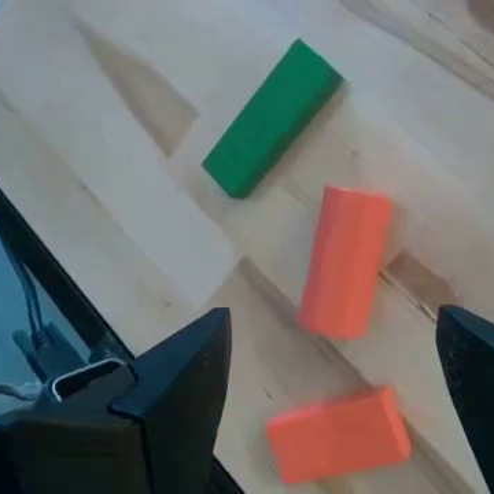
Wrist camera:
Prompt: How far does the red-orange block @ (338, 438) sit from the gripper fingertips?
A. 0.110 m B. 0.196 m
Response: A

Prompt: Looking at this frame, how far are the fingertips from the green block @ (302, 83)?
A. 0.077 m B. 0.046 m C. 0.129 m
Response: C

